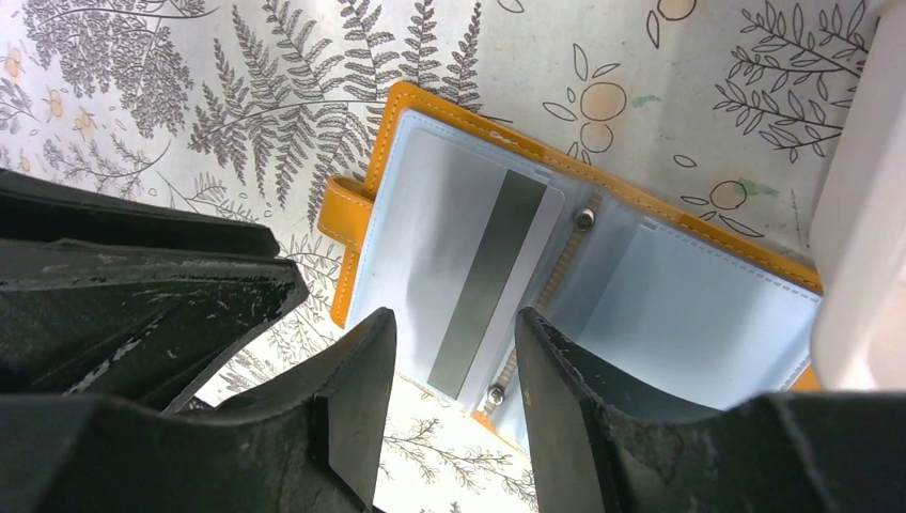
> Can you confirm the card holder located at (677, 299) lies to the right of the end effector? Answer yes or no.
Yes.
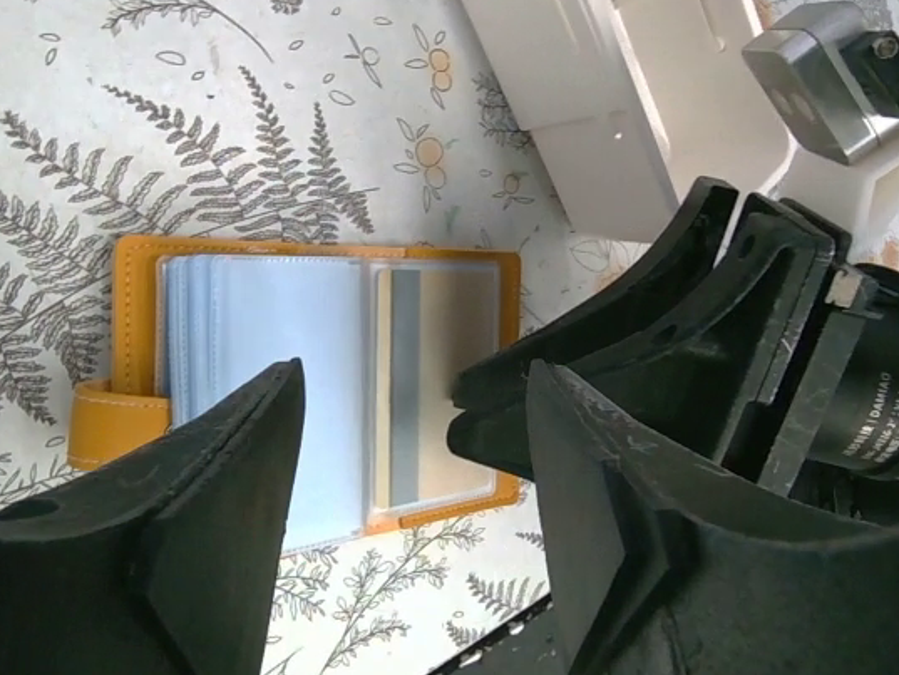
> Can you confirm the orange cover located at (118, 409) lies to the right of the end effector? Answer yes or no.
No.
